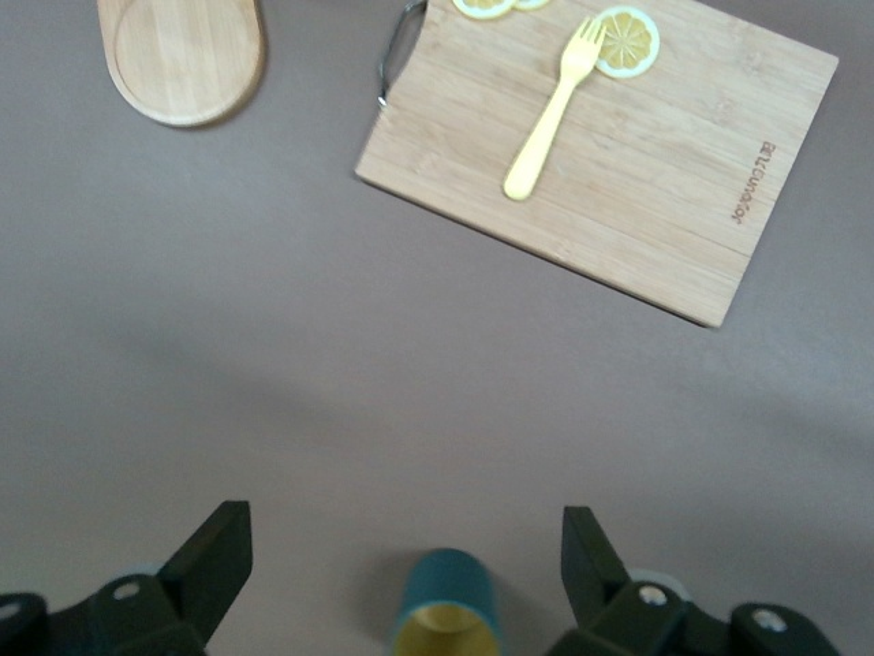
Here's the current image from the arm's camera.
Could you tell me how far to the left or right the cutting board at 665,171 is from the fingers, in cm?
Approximately 19.4 cm right.
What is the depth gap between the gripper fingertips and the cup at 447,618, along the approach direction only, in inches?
10.9 in in the pointing direction.
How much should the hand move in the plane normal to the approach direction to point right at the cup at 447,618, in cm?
Shift 1.5 cm right and 21.1 cm down.
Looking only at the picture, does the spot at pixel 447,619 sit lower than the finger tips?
Yes.
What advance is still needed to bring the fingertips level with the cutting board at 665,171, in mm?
Approximately 284 mm.
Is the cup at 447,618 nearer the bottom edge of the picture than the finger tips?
Yes.
